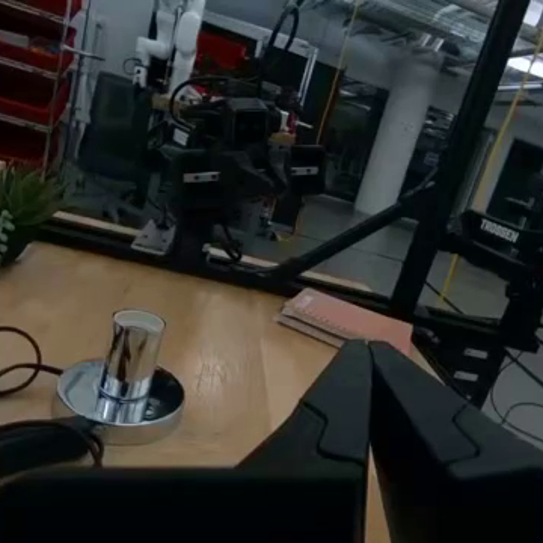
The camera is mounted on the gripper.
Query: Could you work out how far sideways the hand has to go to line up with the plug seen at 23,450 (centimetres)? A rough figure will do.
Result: The side offset from the fingertips to the plug seen at 23,450 works out to 19 centimetres left.
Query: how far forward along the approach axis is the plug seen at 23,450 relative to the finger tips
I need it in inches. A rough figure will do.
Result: Only counting the approach direction, the plug seen at 23,450 is forward of the fingertip plane by 6 inches.
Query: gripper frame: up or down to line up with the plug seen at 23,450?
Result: In the gripper's own frame, pointing straight at the plug seen at 23,450 requires the gripper to move down.
